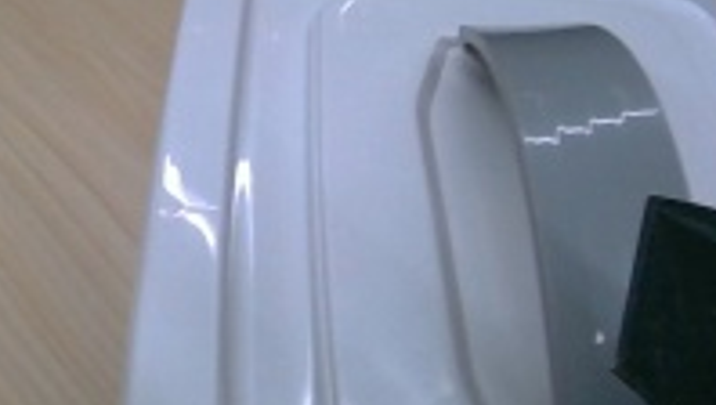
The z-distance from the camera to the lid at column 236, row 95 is 189 mm.
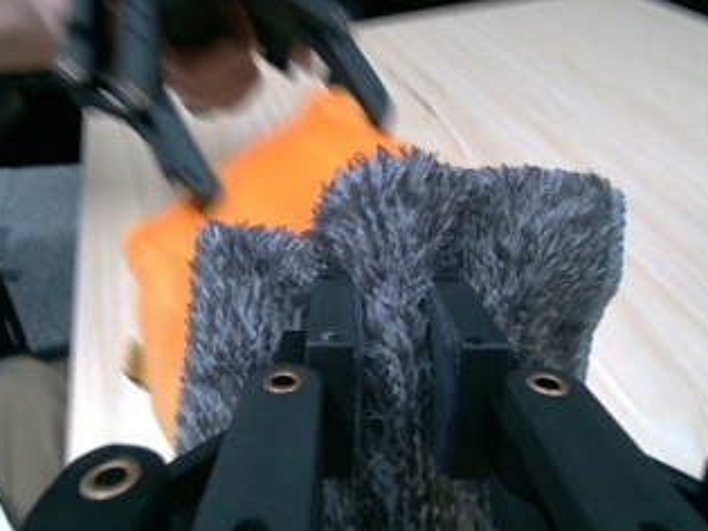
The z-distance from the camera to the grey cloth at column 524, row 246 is 97 mm.
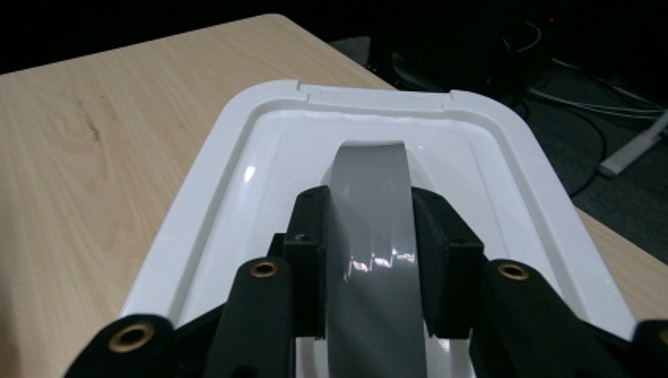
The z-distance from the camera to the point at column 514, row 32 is 1551 mm.
